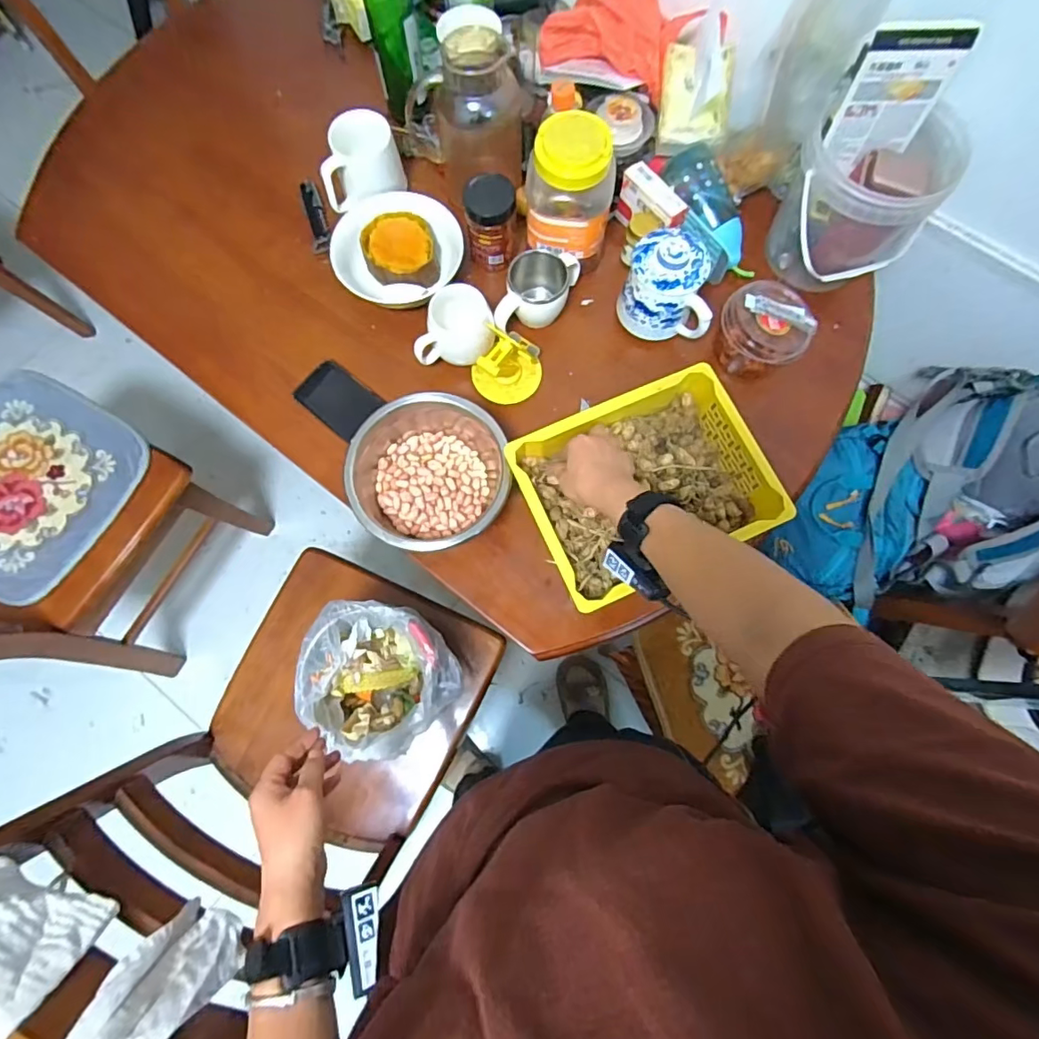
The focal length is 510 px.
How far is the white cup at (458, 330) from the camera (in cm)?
71.0
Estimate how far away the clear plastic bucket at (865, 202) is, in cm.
69.2
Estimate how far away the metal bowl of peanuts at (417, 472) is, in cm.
65.6
